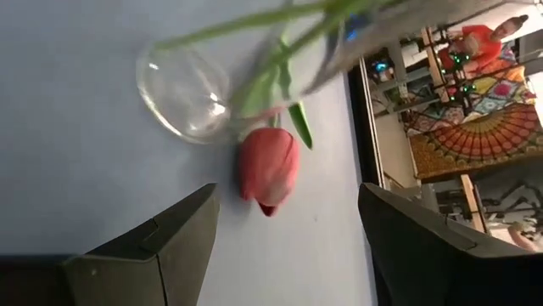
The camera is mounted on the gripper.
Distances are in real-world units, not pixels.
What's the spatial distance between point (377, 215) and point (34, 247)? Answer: 10.7 centimetres
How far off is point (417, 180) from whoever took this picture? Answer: 447.8 centimetres
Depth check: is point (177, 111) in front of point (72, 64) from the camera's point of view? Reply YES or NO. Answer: NO
